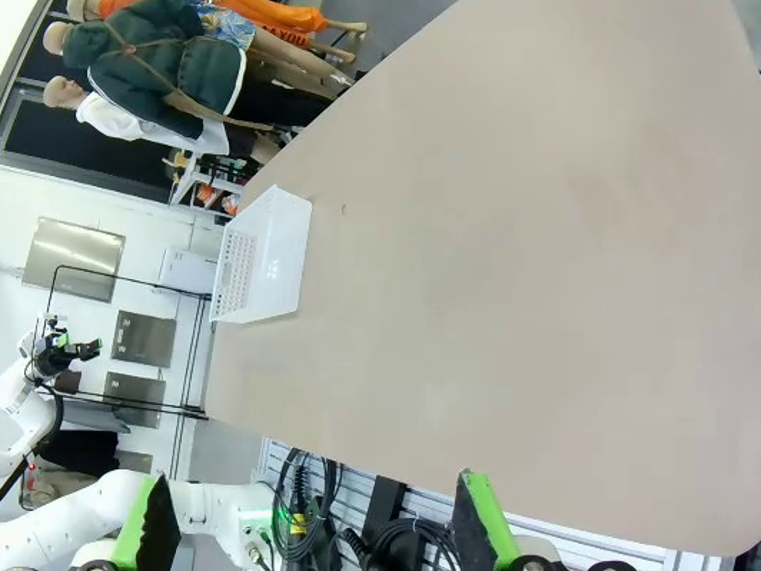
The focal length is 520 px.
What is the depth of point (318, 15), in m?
2.763
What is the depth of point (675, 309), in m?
0.286
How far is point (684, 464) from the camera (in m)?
0.260
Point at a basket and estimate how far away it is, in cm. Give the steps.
Pixel: (266, 259)
Edges: (252, 321), (271, 188)
Size in the image = sqrt((271 - 252)**2 + (321 - 188)**2) = 134 px
True size ~ 24.0 cm
Distance = focal length * true size / size in the image = 520 * 24.0 / 134 = 93.1 cm
